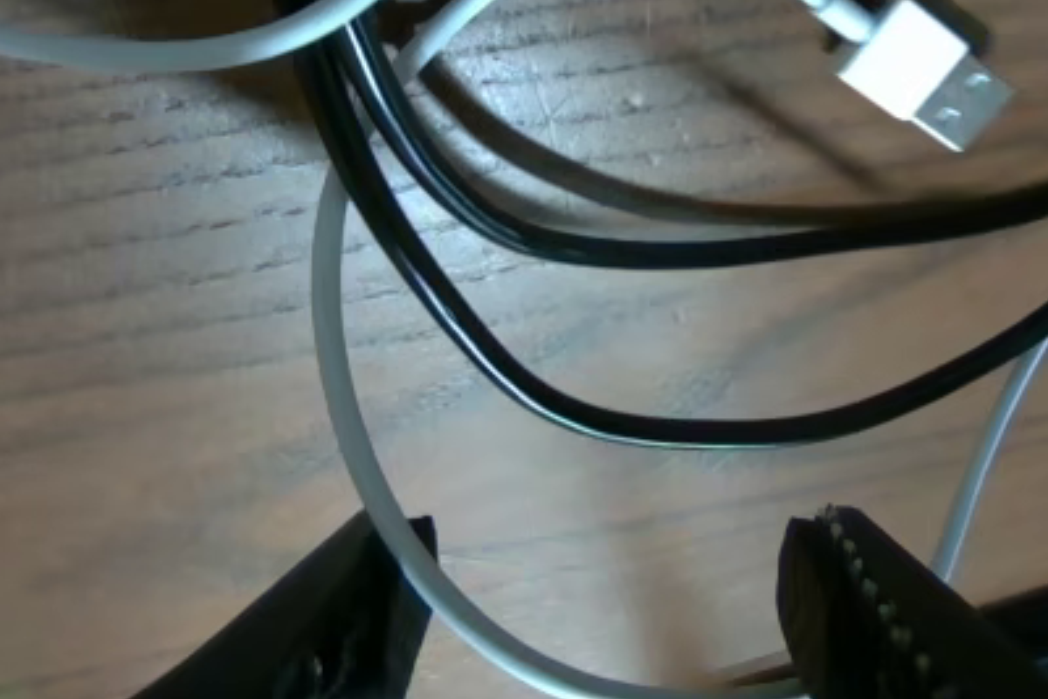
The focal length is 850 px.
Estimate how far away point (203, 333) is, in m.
0.124
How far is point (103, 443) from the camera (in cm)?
13.4
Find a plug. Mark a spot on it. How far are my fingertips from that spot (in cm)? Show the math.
Where the fingertips would meet: at (605, 555), depth ≈ 9.5 cm
Plug: at (913, 69), depth ≈ 12.0 cm
Forward = object depth − fingertip depth = 12.0 − 9.5 = 2.5 cm
Right of the fingertips ≈ 4.3 cm
Down from the fingertips ≈ -6.0 cm
Distance = √(forward² + right² + down²) = √(2.5² + 4.3² + (-6.0)²) = 7.8 cm
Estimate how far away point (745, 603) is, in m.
0.243
